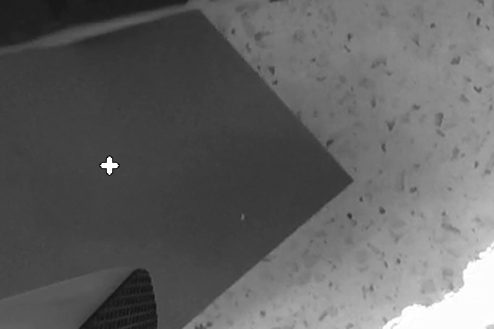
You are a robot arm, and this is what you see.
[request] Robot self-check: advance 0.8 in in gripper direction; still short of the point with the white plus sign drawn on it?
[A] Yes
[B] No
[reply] [A]
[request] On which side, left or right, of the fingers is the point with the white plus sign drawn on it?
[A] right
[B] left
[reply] [B]
